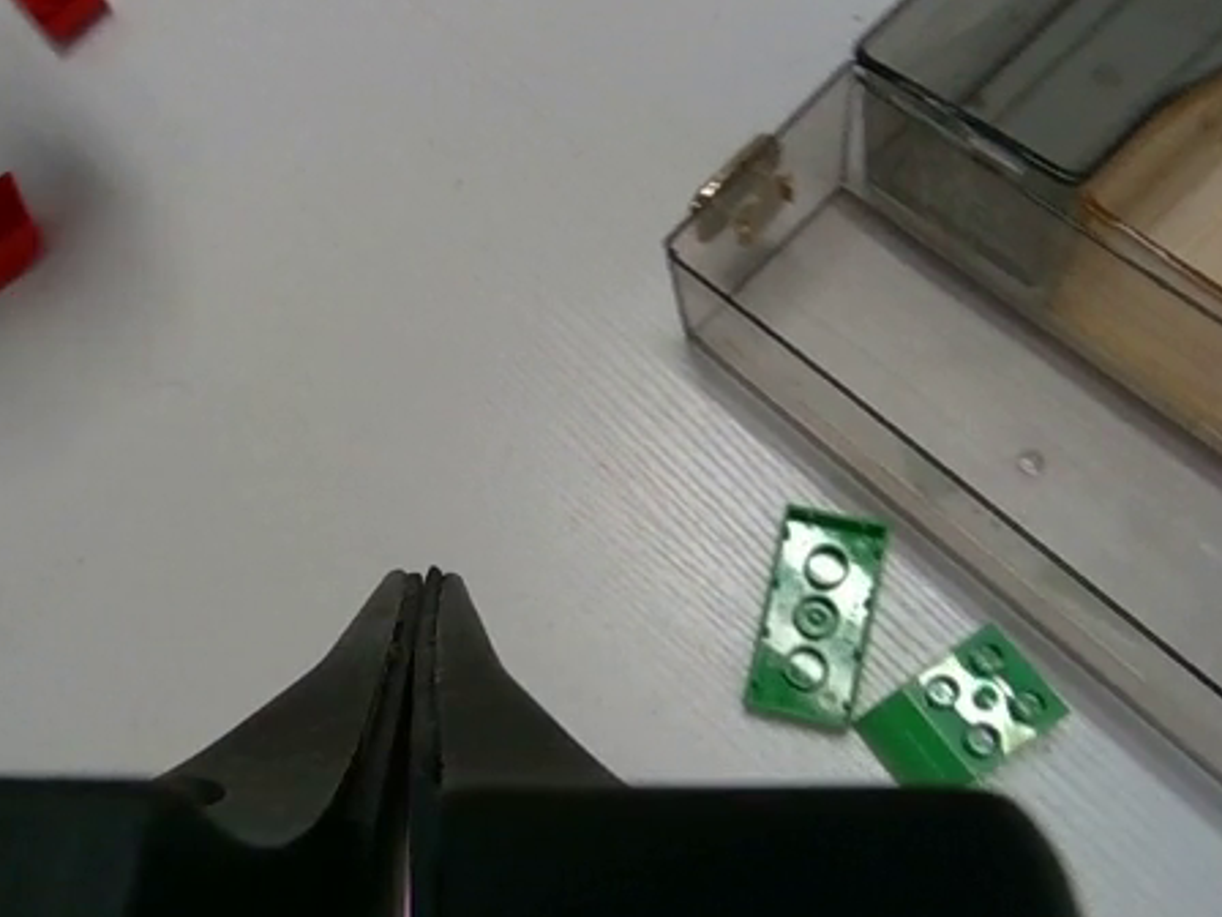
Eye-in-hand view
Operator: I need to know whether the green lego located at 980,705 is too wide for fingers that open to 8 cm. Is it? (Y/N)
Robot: N
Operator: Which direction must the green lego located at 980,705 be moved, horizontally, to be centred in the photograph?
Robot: left
